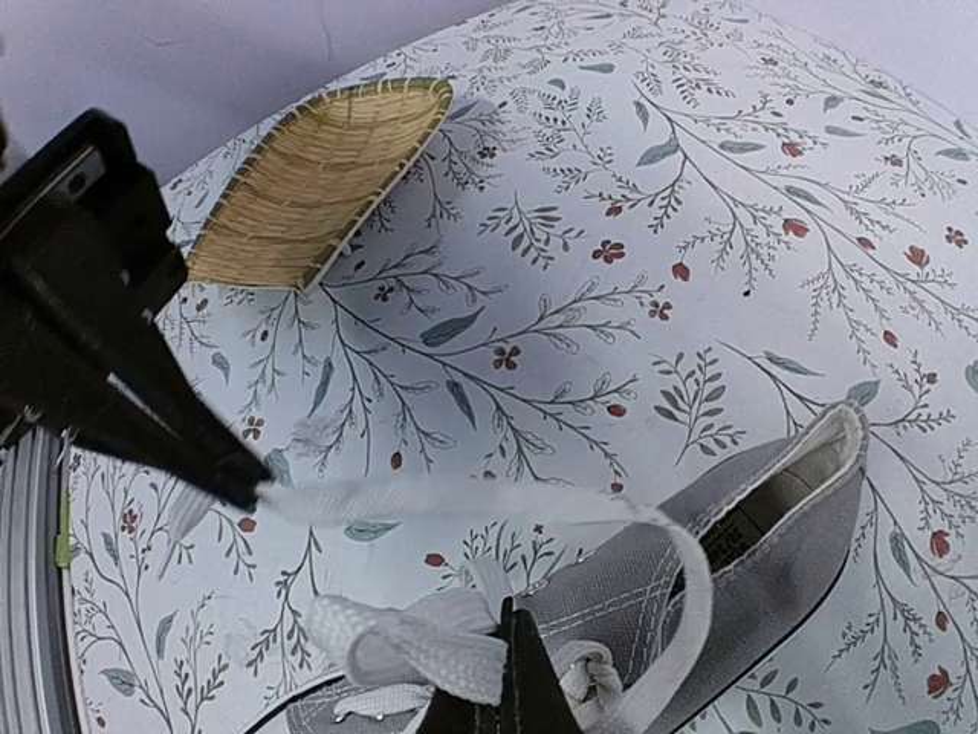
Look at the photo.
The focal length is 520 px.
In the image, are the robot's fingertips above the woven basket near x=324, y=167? no
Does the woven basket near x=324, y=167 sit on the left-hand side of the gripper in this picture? yes
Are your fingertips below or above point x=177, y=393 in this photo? below
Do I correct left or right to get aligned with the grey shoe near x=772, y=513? right
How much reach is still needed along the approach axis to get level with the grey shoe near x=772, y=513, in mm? 34 mm
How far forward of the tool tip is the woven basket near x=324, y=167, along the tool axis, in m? 0.333 m
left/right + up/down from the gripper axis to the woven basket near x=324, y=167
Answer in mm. left 127 mm and up 67 mm
